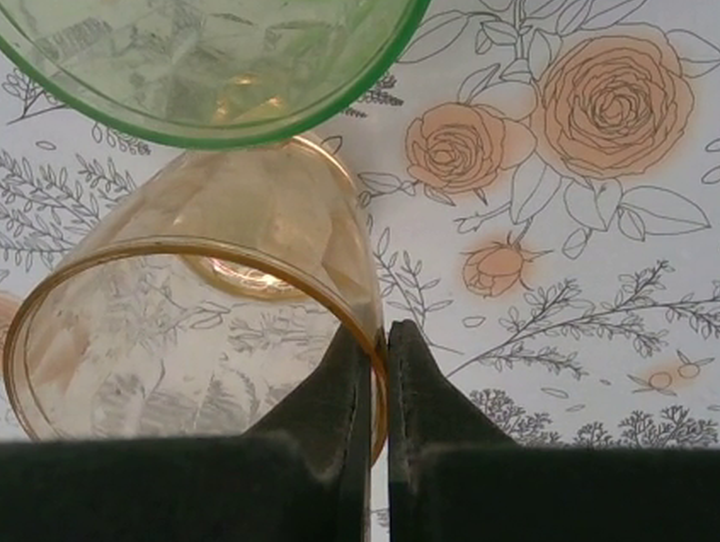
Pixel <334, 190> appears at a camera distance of 6.7 inches.
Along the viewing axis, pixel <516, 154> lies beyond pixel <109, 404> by 1.0 inches.
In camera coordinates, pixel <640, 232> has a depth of 7.2 inches.
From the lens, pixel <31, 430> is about 5.3 inches away.
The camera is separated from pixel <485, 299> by 8.0 inches.
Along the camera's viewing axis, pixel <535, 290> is 7.8 inches out.
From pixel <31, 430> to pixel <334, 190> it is 3.4 inches.
